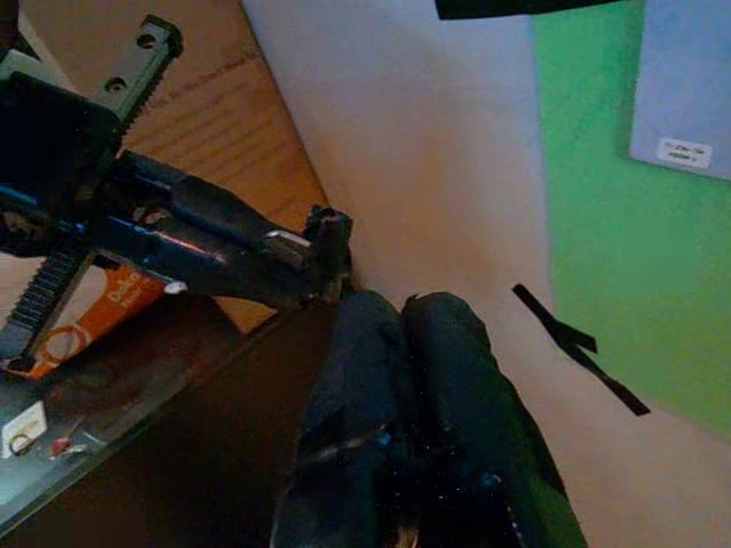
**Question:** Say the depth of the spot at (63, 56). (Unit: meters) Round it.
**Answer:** 0.40 meters.

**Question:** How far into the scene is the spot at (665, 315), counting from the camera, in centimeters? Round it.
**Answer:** 27 centimeters.

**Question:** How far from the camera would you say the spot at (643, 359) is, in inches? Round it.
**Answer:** 12 inches.

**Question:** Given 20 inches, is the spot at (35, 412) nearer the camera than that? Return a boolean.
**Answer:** False

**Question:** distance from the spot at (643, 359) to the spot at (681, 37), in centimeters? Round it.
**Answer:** 21 centimeters.

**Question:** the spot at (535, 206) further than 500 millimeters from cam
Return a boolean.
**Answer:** False

